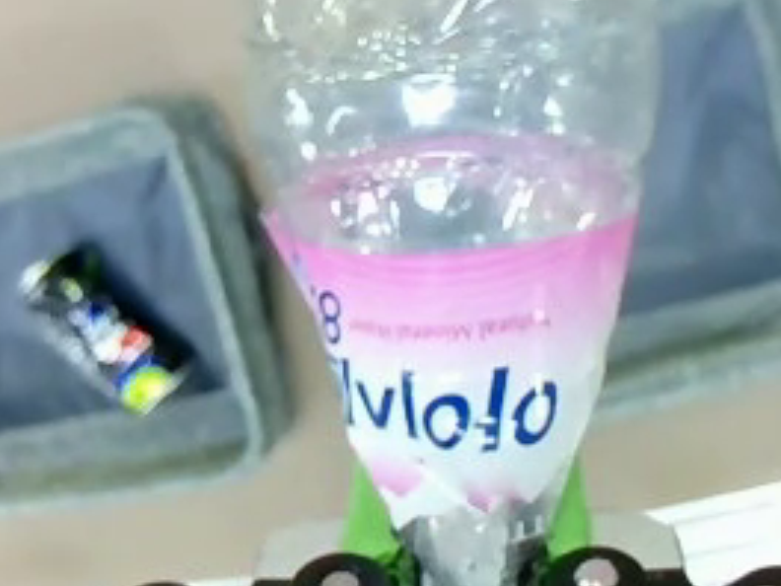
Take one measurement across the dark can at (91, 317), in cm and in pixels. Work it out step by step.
True size ≈ 11.0 cm
Endpoints: (43, 260), (160, 397)
Size in pixels = √((160 − 43)² + (397 − 260)²) = 180 px
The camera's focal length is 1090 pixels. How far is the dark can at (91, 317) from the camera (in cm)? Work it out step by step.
Depth = focal length × true size ÷ size in pixels = 1090 × 11.0 ÷ 180 = 66.6 cm
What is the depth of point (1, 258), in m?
0.691
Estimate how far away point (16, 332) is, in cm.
69.8
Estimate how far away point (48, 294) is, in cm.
63.6
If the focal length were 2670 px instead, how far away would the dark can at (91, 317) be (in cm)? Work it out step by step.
Depth = focal length × true size ÷ size in pixels = 2670 × 11.0 ÷ 180 = 163.2 cm
